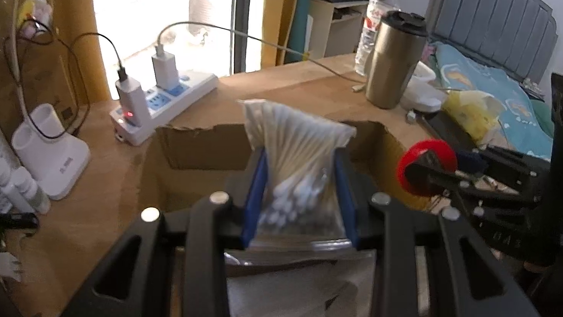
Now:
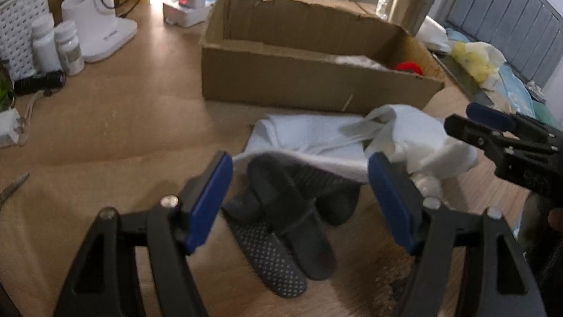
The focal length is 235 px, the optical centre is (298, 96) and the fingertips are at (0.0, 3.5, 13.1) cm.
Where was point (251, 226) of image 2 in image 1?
out of view
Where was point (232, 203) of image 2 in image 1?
out of view
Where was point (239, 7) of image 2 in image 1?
[177, 140]
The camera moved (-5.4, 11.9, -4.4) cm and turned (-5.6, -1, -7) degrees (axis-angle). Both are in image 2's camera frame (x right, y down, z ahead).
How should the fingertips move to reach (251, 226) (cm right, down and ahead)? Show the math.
In image 1: out of view, so can't triangulate
Estimated depth: about 13.5 cm
Right of the camera: about -3.1 cm
Down from the camera: about 8.5 cm
From the fingertips = (right, down, depth) - fingertips = (-3.1, 8.5, 13.5) - (0.0, 3.5, 13.1) = (-3.1, 5.0, 0.4) cm
Between the fingers? no
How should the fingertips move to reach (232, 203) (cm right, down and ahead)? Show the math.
In image 1: out of view, so can't triangulate
Estimated depth: about 14.1 cm
Right of the camera: about -4.4 cm
Down from the camera: about 7.2 cm
From the fingertips = (right, down, depth) - fingertips = (-4.4, 7.2, 14.1) - (0.0, 3.5, 13.1) = (-4.4, 3.7, 1.0) cm
Between the fingers? no
